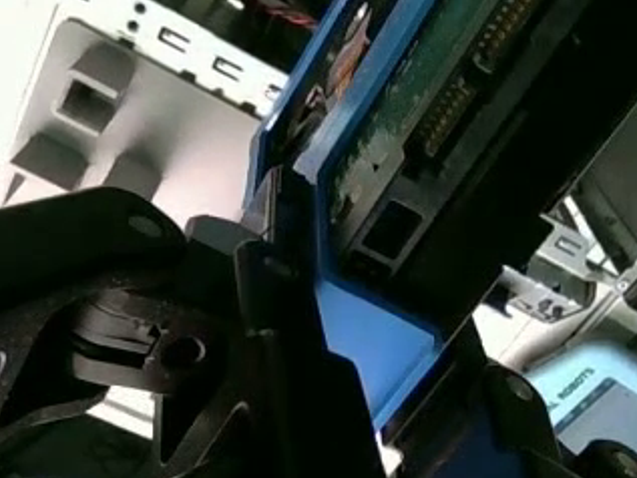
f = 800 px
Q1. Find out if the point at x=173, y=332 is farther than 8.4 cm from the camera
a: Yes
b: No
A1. a

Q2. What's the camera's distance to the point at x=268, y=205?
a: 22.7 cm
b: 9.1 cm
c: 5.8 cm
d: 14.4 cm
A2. d

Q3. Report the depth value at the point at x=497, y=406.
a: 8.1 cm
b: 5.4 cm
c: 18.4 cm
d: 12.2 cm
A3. d

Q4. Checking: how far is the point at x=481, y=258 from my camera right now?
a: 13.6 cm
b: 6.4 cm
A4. a

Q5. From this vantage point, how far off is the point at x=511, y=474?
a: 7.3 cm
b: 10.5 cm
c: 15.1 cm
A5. b

